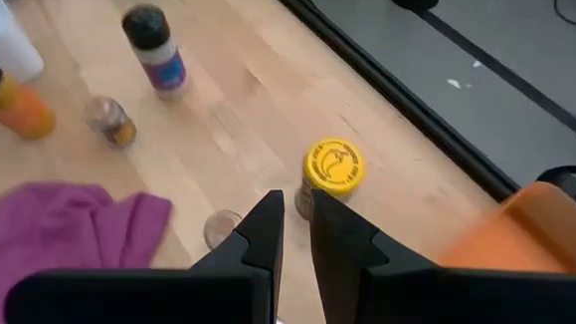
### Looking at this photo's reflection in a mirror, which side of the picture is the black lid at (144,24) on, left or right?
right

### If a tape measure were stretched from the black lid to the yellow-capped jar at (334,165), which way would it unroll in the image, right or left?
right

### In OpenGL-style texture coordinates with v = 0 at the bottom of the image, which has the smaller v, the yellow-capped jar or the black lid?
the yellow-capped jar

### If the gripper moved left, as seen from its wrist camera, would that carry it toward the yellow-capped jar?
no

